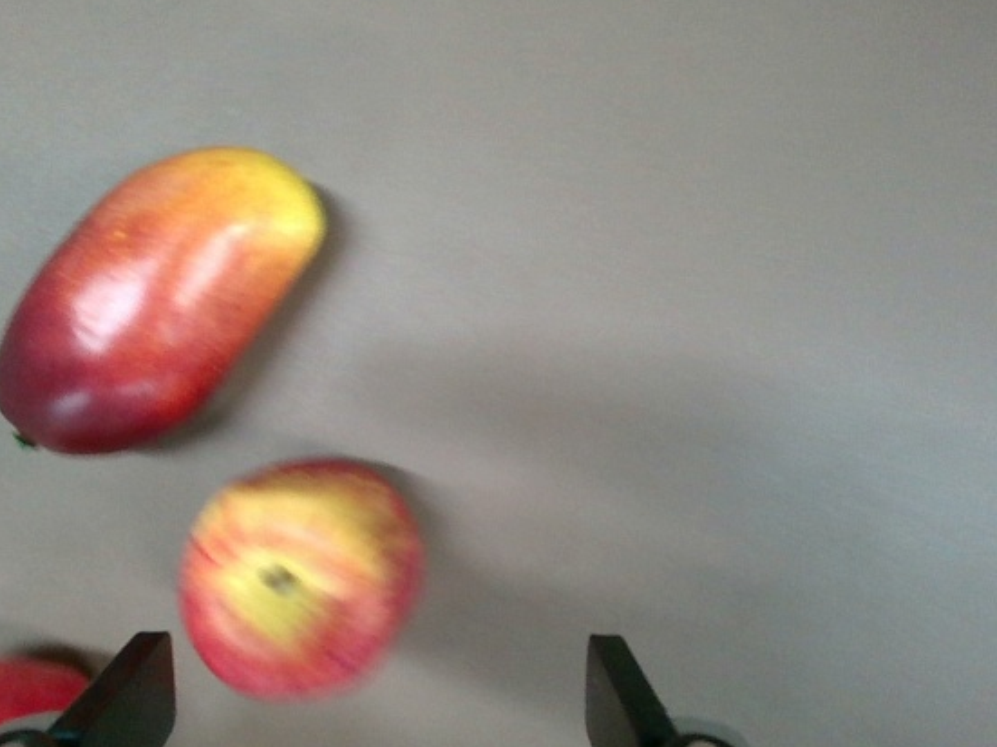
If the oblong red-yellow mango seen at (158, 301) were nudged away from the picture's centre line, which way would it travel, right or left?
left
Suppose the gripper picks items starting from the bottom of the frame and working up. Which of the oblong red-yellow mango seen at (158, 301) or the red-and-yellow streaked apple seen at (299, 579) does it pick second?
the oblong red-yellow mango
Could a small rightward step, from the camera's view, help line the gripper up with the oblong red-yellow mango seen at (158, 301)?
no
If the photo is cropped starting at the upper edge, would the oblong red-yellow mango seen at (158, 301) be removed before the red-and-yellow streaked apple seen at (299, 579)?
yes
